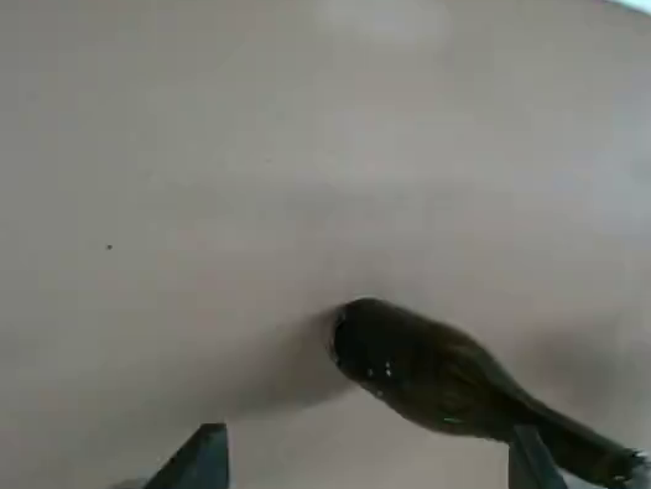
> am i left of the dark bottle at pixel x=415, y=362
Yes
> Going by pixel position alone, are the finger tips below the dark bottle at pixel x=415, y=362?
Yes
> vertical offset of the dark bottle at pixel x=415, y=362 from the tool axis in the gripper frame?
4.3 centimetres down
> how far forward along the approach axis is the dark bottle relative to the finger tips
21.5 centimetres
